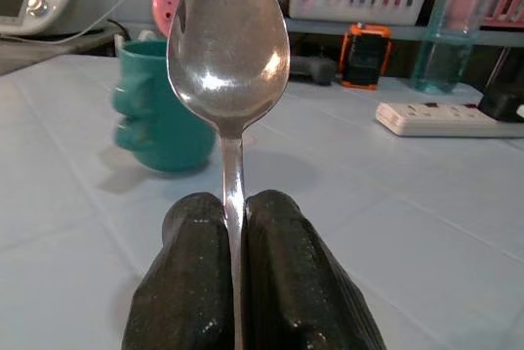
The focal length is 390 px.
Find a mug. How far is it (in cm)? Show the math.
Pixel: (165, 136)
Edges: (119, 52), (183, 170)
Apparent size = √((183 - 119)² + (170 - 52)²) = 134 px
Physical size ≈ 9.9 cm
Distance = focal length × physical size / apparent size = 390 × 9.9 / 134 = 28.8 cm
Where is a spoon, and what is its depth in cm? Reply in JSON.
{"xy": [227, 50], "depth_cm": 12.5}
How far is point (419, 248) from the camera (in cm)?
23.9
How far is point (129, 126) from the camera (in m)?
0.285
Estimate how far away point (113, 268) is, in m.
0.210
